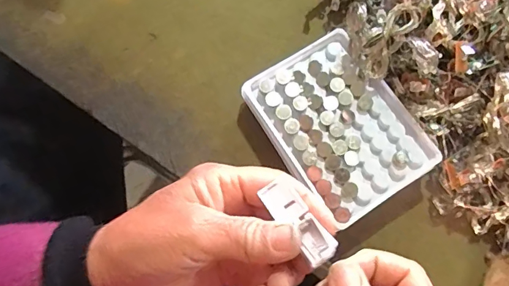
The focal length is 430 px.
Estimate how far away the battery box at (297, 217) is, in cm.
25.1
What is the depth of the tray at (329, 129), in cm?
33.2
